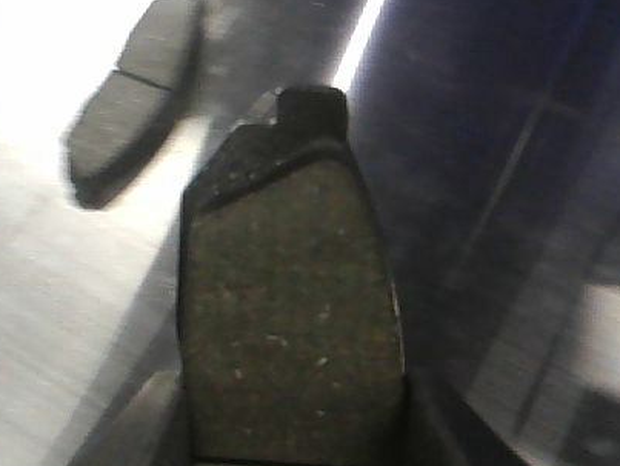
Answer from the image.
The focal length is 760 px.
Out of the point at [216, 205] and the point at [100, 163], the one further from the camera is the point at [100, 163].
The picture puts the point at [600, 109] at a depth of 307 millimeters.
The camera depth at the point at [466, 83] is 315 millimeters.
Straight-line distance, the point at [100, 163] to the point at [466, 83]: 151 millimeters.
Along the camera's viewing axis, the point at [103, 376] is 279 millimeters out.
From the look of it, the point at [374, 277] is 111 millimeters from the camera.
